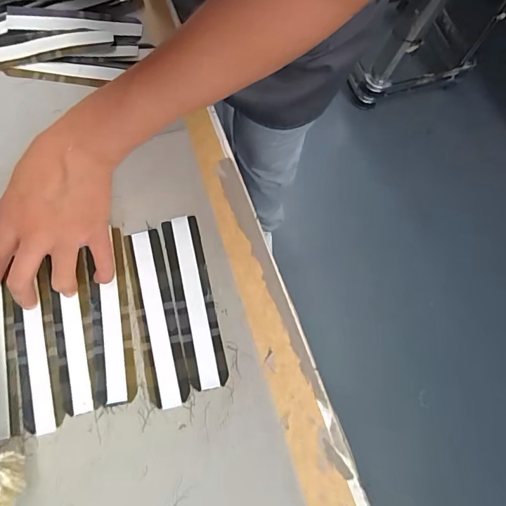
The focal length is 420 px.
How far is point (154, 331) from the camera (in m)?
0.34
